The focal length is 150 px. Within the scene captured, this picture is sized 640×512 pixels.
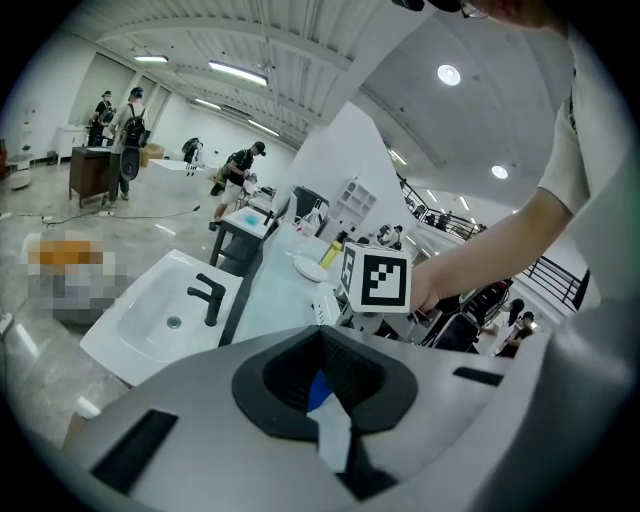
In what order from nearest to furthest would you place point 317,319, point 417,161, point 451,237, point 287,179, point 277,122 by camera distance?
point 317,319
point 287,179
point 277,122
point 451,237
point 417,161

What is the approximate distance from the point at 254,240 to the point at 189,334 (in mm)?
1051

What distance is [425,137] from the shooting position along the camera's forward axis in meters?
4.401

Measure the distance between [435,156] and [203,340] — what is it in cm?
847.8

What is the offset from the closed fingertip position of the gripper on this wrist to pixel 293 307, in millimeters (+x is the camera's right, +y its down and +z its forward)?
(-72, 89, 270)

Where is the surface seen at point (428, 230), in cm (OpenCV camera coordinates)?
(433.9, -90.0, 510.4)

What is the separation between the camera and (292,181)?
2745mm

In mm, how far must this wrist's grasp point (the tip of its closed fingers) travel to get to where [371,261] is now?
80

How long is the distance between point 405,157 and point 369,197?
17.590ft

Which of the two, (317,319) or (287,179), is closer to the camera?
(317,319)

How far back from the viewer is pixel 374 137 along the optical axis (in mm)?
3203

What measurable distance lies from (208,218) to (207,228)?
0.433 metres

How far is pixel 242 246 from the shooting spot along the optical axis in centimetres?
155.9

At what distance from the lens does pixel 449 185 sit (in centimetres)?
505.8

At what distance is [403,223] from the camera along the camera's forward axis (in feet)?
14.665

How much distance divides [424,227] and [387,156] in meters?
3.357

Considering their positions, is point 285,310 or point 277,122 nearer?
point 285,310

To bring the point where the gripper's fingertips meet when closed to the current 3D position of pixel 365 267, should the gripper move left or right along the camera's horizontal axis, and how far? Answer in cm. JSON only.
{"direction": "right", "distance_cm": 4.2}

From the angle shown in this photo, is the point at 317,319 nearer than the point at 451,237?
Yes

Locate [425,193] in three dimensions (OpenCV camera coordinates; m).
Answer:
(5.600, -3.125, 6.562)

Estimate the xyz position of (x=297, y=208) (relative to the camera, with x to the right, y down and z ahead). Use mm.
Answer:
(-349, -771, 2506)

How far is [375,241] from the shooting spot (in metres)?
4.419

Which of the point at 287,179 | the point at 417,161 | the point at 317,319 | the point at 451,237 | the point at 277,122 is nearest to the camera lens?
the point at 317,319

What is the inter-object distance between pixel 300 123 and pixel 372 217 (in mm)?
3365

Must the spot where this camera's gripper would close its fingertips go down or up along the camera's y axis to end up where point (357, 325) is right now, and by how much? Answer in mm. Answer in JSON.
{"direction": "down", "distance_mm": 44}

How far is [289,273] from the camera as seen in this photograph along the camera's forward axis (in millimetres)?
515

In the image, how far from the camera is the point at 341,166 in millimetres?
3381
